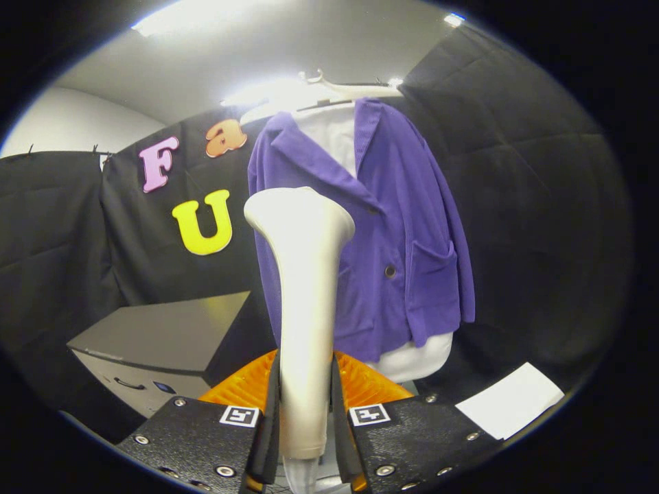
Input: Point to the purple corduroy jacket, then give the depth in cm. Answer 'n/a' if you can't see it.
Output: [406, 227], 37.4 cm
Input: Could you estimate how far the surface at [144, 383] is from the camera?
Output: roughly 21.3 cm
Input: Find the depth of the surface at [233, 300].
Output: roughly 45.1 cm
